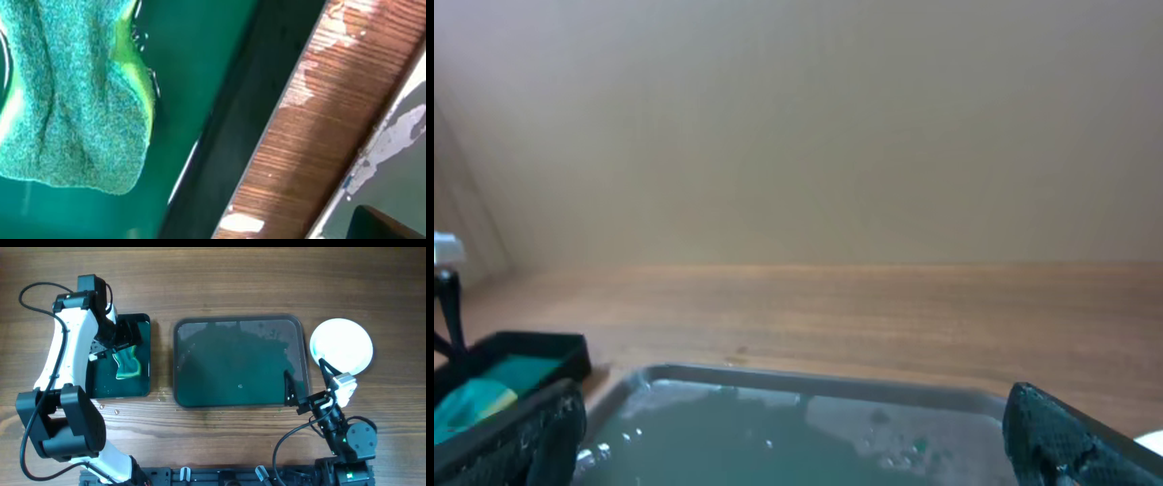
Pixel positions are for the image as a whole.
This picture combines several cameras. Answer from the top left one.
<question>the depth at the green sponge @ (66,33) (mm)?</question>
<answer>146</answer>
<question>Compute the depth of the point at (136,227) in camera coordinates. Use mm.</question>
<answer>234</answer>
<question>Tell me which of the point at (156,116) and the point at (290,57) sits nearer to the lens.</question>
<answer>point at (290,57)</answer>
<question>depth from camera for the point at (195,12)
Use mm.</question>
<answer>187</answer>
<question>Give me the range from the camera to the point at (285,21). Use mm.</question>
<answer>176</answer>
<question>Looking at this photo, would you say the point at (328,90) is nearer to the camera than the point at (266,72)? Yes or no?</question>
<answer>No.</answer>
